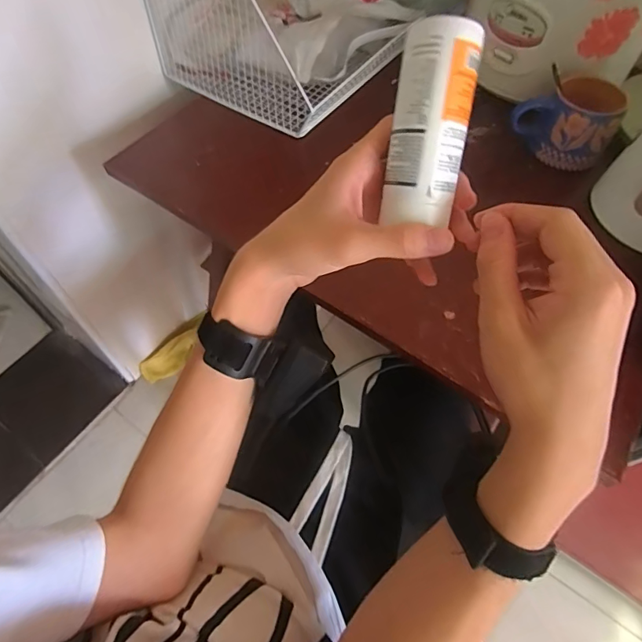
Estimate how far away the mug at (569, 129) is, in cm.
58.1
